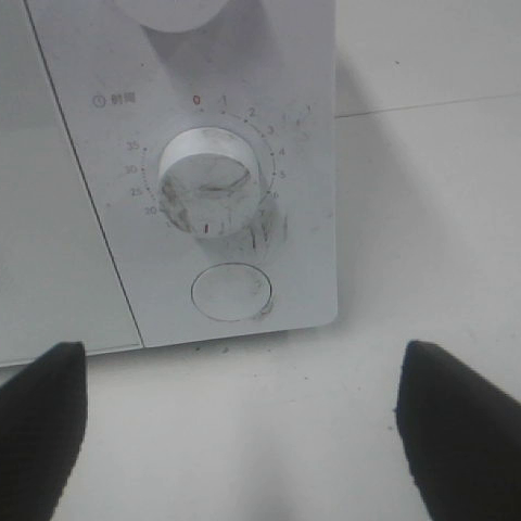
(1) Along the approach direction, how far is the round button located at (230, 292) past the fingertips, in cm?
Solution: About 11.4 cm
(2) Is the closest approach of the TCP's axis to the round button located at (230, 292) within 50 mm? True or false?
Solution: True
